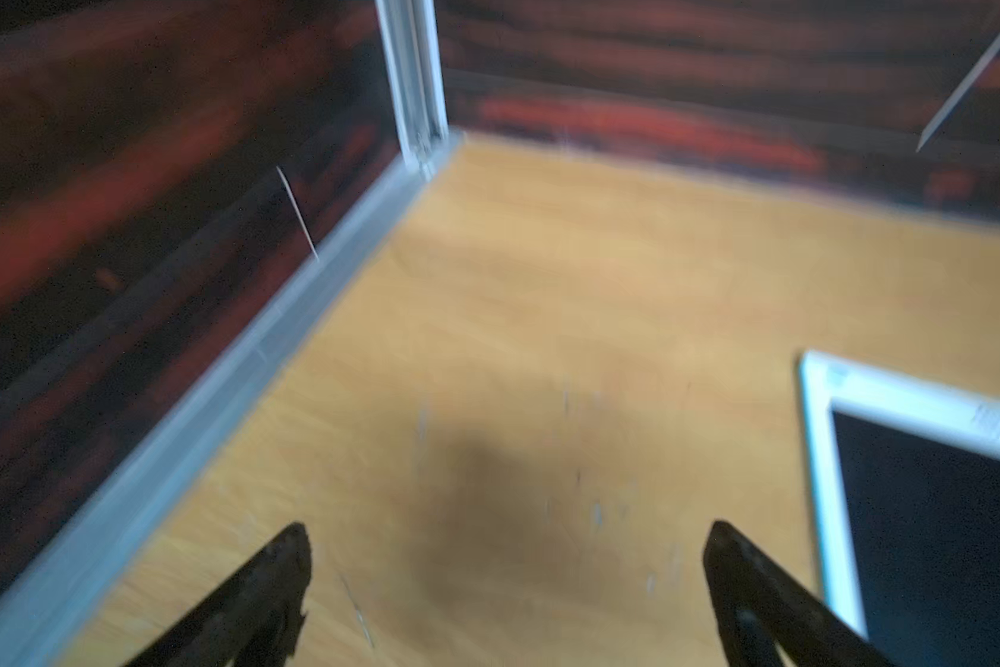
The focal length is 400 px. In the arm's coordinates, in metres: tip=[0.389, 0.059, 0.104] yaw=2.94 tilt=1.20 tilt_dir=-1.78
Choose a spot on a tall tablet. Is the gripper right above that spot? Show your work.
Tall tablet: at (933, 510)
Where the gripper would land: (494, 607)
Gap right in the image ≈ 0.207 m
Gap up in the image ≈ 0.034 m
Image right, in the arm's axes = (cos(yaw), sin(yaw)) = (cos(2.94), sin(2.94)) = (-0.980, 0.200)
Image up, in the arm's axes = (-sin(yaw), cos(yaw)) = (-0.200, -0.980)
Move = gap right × image right + gap up × image up = 0.207 × (-0.980, 0.200) + 0.034 × (-0.200, -0.980) = (-0.210, 0.008) m
Target = tip + move = (0.389, 0.059) + (-0.210, 0.008) = (0.179, 0.067) m
Length of the move = √((-0.210)² + 0.008²) = 0.210 m
Lined up (within 0.02 m)? 0.210 ≥ 0.02, so no
